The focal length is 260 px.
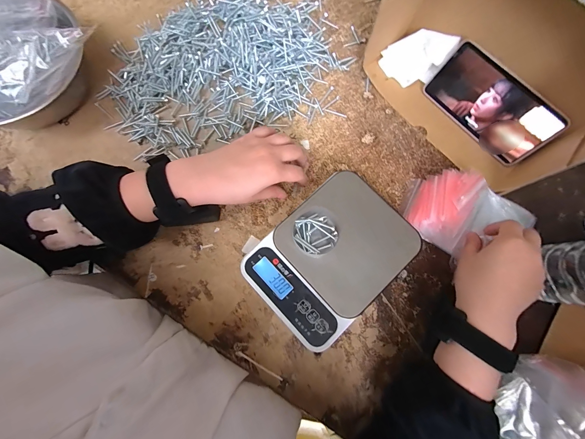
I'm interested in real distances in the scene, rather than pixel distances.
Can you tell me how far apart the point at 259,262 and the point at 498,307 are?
0.830 feet

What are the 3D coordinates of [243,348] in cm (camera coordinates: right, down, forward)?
(-6.0, 15.8, 32.1)

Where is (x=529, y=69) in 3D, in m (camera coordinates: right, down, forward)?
(0.294, -0.185, 0.325)

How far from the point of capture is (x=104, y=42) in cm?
40.7

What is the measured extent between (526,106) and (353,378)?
400 mm

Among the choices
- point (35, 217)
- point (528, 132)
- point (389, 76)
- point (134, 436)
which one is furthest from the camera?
point (389, 76)

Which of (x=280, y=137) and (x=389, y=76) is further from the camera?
(x=389, y=76)

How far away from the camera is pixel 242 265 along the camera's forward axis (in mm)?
324

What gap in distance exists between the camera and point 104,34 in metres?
0.411

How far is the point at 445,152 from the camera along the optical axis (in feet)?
1.244

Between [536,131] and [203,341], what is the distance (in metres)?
0.496

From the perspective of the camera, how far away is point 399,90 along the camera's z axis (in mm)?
400

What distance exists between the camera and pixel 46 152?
1.243 ft

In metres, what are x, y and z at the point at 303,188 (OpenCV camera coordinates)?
(0.015, -0.044, 0.367)

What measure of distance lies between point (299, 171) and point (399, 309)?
0.215 m

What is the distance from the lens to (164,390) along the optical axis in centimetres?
22.8

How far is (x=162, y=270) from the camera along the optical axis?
34.3 centimetres

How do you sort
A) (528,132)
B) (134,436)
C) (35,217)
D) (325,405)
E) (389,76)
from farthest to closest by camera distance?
(389,76)
(528,132)
(325,405)
(35,217)
(134,436)

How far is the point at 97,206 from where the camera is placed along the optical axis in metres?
0.260

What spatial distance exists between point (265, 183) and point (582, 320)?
0.414m

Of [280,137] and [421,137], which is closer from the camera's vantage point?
[280,137]

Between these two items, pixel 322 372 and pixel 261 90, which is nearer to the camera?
pixel 322 372

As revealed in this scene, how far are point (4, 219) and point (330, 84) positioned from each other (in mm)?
424
